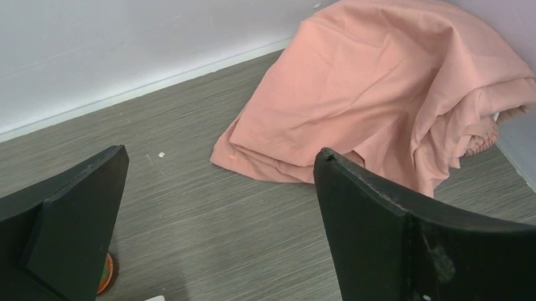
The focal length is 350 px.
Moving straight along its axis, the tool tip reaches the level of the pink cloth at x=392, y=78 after 0.193 meters.
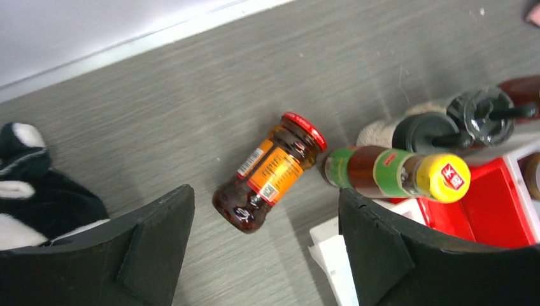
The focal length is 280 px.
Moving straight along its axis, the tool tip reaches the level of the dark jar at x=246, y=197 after 0.069 meters.
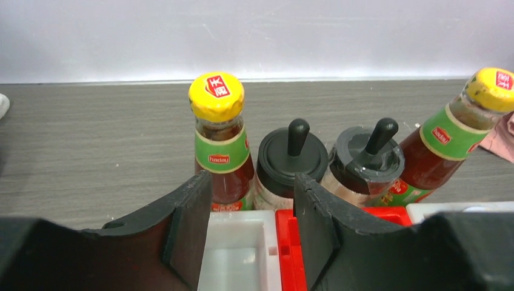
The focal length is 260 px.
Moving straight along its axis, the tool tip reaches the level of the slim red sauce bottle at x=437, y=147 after 0.052 meters.
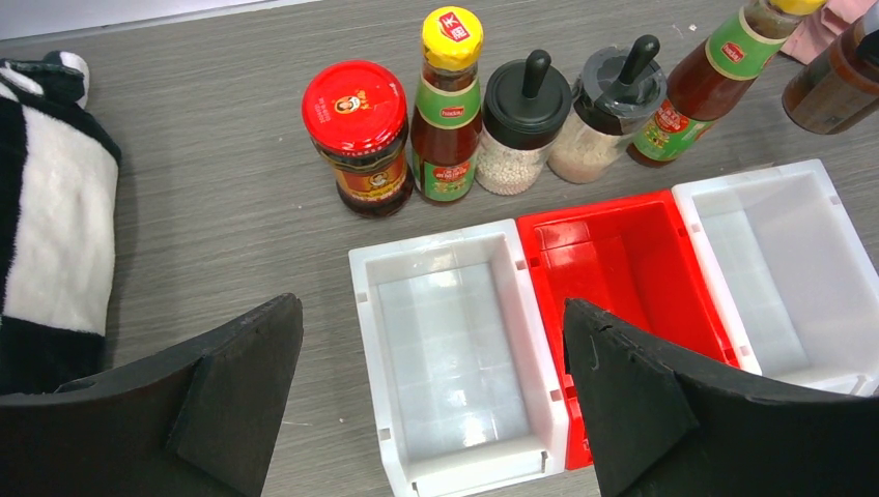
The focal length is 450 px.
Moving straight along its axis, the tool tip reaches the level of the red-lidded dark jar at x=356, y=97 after 0.170 meters.
